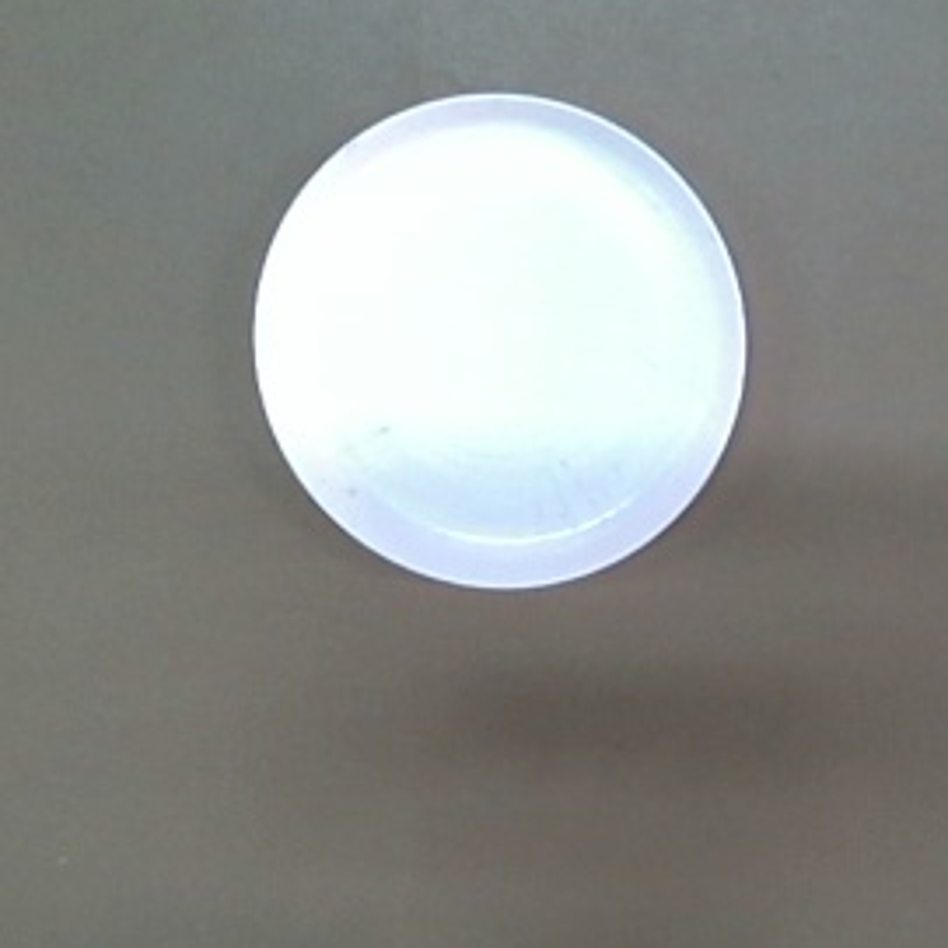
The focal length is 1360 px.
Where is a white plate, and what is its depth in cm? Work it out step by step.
Pixel: (501, 334)
Edge pixels: (500, 96), (500, 585)
Size in pixels = 585 - 96 = 489 px
True size ≈ 18.4 cm
Depth = focal length * true size / size in pixels = 1360 * 18.4 / 489 = 51.2 cm
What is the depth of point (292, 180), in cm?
51.2
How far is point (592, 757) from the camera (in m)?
0.57
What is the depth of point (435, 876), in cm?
58.6
